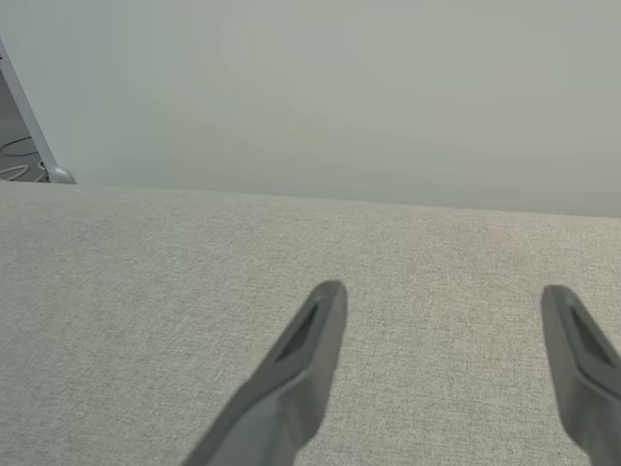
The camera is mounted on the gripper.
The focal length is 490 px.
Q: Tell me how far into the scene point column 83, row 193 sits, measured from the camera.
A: Around 56.2cm.
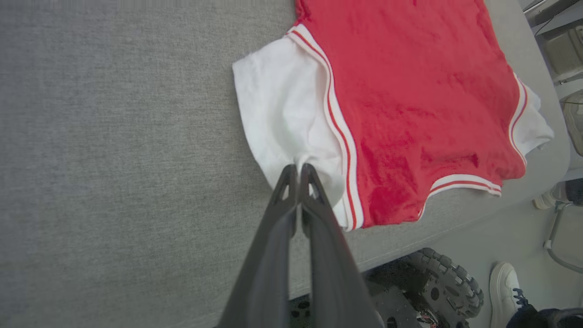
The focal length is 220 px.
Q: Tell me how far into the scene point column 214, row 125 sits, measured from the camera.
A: Around 14.7cm.
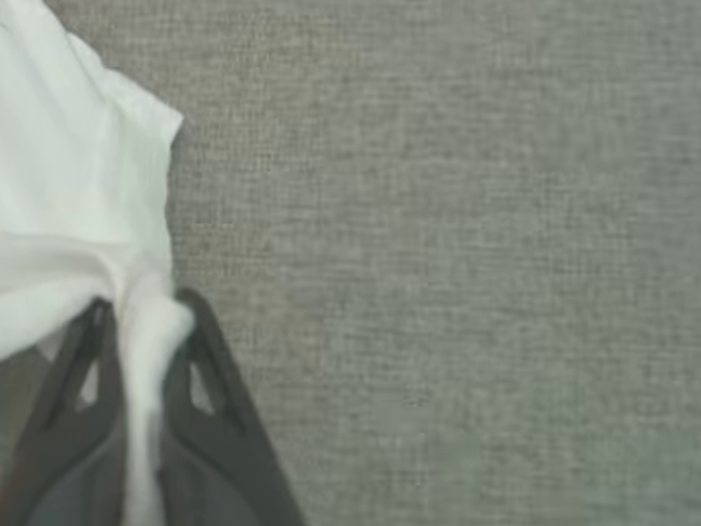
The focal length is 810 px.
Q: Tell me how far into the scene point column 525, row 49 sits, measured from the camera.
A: Around 17.7cm.
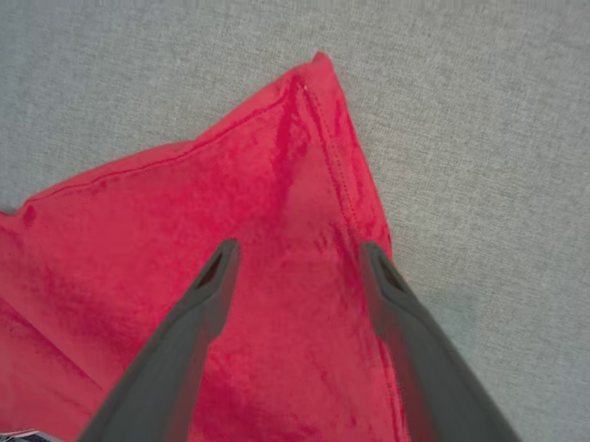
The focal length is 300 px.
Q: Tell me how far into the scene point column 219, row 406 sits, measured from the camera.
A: Around 17.7cm.
